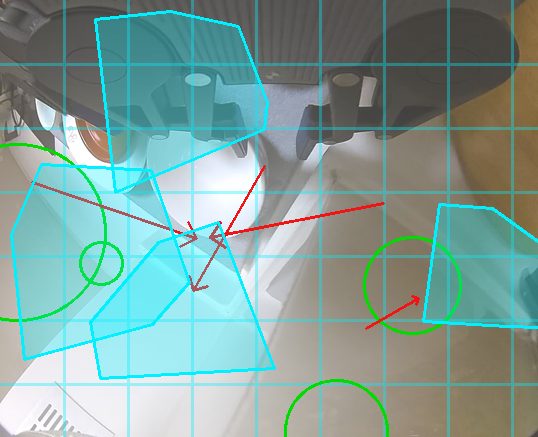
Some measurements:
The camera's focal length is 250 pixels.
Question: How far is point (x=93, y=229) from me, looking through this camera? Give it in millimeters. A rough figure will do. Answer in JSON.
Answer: {"answer_mm": 416}

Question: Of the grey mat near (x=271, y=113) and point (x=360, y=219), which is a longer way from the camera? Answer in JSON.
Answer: {"answer": "grey mat near (x=271, y=113)"}

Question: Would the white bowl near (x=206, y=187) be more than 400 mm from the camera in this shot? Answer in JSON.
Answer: {"answer": false}

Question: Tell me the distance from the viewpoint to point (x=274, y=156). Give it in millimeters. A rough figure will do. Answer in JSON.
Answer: {"answer_mm": 230}

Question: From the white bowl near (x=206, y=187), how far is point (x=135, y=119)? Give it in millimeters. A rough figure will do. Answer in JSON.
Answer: {"answer_mm": 146}

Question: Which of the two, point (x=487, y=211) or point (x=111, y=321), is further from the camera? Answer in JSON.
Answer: {"answer": "point (x=111, y=321)"}

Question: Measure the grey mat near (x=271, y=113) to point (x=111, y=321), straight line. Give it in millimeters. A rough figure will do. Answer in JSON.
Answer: {"answer_mm": 276}

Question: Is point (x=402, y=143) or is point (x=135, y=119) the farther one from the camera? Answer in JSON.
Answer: {"answer": "point (x=402, y=143)"}

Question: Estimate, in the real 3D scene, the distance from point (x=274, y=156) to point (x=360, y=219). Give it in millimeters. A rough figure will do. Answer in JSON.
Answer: {"answer_mm": 111}

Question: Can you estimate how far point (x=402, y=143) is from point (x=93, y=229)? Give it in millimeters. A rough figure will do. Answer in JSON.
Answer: {"answer_mm": 529}

